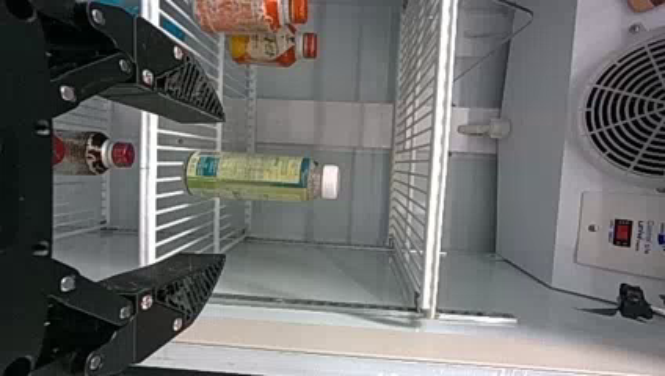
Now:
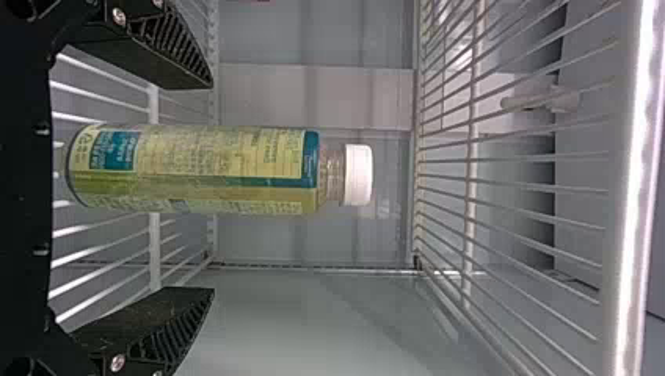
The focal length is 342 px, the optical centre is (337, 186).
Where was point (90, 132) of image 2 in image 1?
[195, 157]
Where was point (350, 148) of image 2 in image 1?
[326, 167]
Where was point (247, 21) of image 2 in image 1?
[276, 68]
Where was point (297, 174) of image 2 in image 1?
[297, 181]
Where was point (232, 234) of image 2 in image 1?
[262, 218]
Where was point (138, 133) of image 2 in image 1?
[219, 158]
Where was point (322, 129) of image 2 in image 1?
[327, 146]
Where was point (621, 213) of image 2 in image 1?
[429, 203]
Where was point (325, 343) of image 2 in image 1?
[314, 279]
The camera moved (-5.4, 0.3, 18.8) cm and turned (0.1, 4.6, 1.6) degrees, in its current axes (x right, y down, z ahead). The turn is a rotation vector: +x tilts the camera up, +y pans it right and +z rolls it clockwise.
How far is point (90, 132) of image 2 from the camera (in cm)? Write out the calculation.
Match in image 1: (195, 157)
Lens distortion: small
Without the rotation = (195, 157) rotated by (-0.1, -4.6, -1.6) degrees = (161, 161)
Parallax in x = 161 - 90 = 71 px
Pixels from centre = 161 - 337 = -176 px
Depth = (focal length * move right - pixels from centre * move ahead) / parallax = (342 * (-5.4) - (-176) * 18.8) / 71 = (-1846.8 - (-3308.8)) / 71 = 1462 / 71 = 20.6 cm
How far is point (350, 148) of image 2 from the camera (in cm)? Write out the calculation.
Match in image 1: (326, 167)
Lens distortion: small
Without the rotation = (326, 167) rotated by (-0.1, -4.6, -1.6) degrees = (298, 168)
Parallax in x = 298 - 350 = -52 px
Pixels from centre = 298 - 337 = -39 px
Depth = (focal length * move right - pixels from centre * move ahead) / parallax = (342 * (-5.4) - (-39) * 18.8) / (-52) = (-1846.8 - (-733.2)) / (-52) = -1113.6 / (-52) = 21.4 cm
